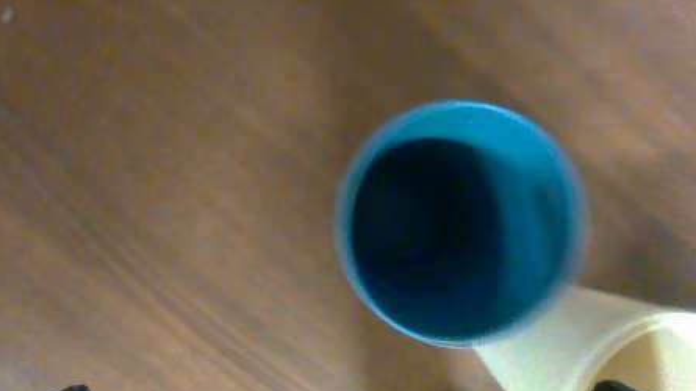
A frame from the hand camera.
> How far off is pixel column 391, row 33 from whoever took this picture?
about 35.4 cm
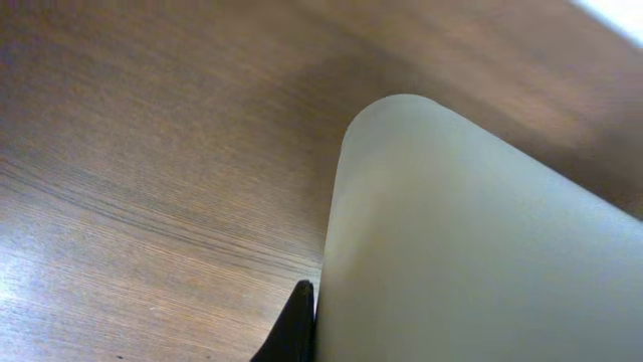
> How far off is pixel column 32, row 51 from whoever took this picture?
about 28.1 cm
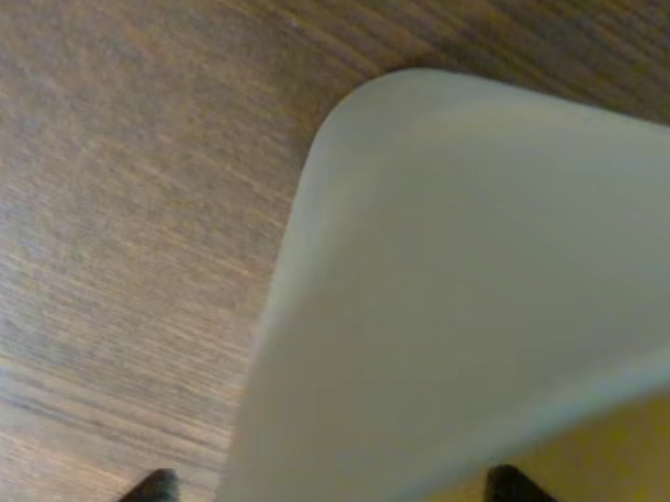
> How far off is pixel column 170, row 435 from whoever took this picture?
about 23.1 cm
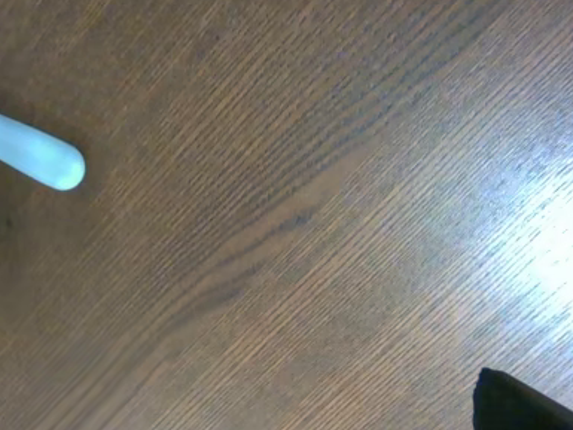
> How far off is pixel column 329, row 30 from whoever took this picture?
about 21.9 cm
